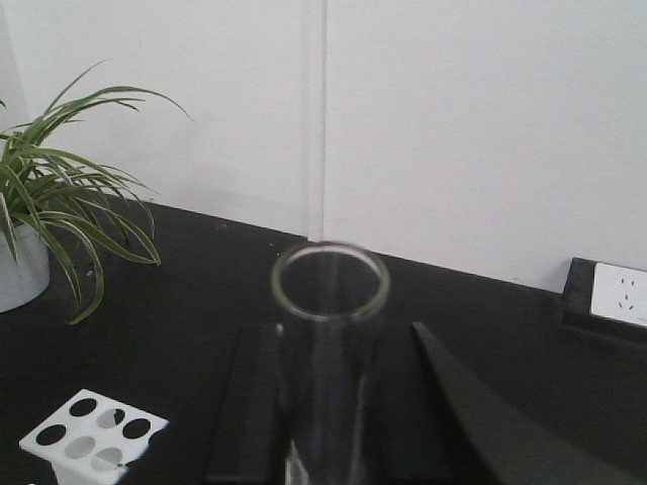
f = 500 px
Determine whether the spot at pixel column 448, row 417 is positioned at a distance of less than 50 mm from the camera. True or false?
false
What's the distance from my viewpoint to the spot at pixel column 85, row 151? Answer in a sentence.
I'd say 1124 mm.
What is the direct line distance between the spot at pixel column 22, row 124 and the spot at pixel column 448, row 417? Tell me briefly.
~1305 mm
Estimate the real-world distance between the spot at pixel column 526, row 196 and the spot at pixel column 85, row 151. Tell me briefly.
Just about 923 mm.
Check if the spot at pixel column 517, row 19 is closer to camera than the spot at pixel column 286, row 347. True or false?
false
